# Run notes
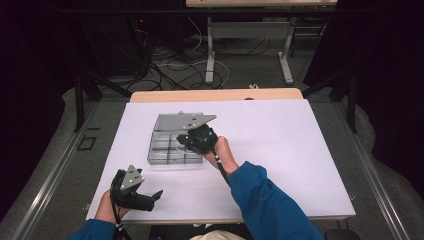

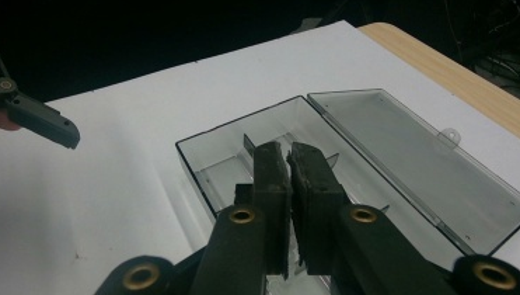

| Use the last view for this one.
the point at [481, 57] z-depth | 138.5 centimetres |
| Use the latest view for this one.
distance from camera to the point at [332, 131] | 25.8 centimetres |
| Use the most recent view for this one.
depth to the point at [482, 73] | 137.0 centimetres |
